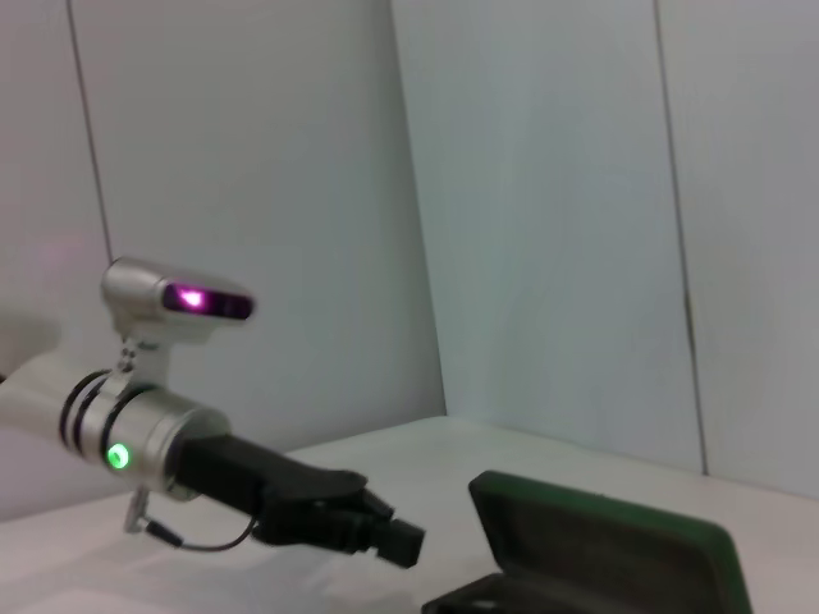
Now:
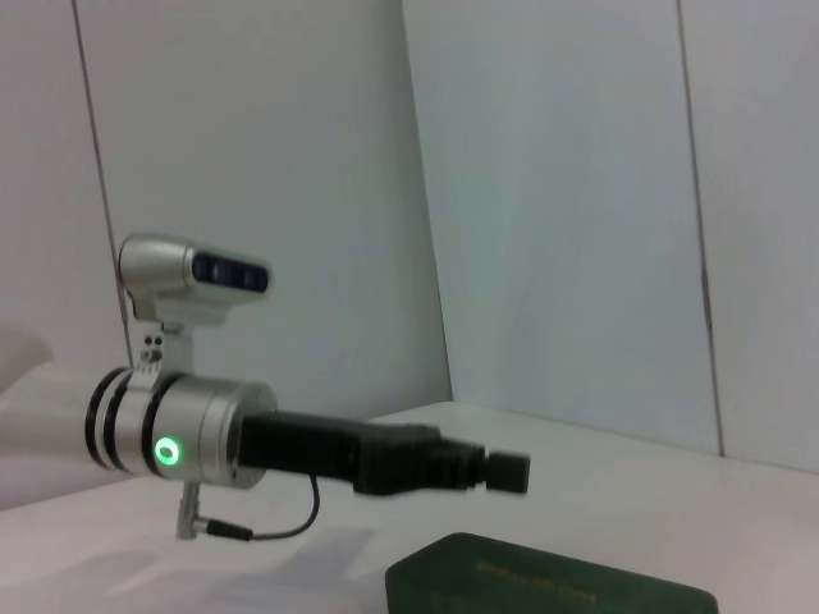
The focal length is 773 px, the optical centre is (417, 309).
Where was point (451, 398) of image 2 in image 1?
[444, 412]
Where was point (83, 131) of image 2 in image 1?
[82, 150]
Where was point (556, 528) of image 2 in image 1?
hidden
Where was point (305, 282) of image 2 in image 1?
[299, 297]
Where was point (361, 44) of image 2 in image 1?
[356, 63]
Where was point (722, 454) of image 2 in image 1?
[705, 473]
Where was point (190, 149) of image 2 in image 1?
[186, 167]
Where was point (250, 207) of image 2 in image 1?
[245, 224]
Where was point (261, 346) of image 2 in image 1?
[256, 360]
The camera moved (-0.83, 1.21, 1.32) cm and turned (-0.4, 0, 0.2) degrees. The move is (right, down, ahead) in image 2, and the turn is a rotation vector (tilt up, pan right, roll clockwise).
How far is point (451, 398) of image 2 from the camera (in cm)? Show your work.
Same point in image 1: (444, 412)
Lens distortion: small
With the camera's turn undone = (444, 412) rotated by (0.4, 0, -0.2) degrees = (444, 406)
Disparity in y = 406 - 398 = 8 px, too small to triangulate
Depth: about 97.4 cm
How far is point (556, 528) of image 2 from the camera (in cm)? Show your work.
Same point in image 1: hidden, so can't triangulate
Depth: about 53.1 cm
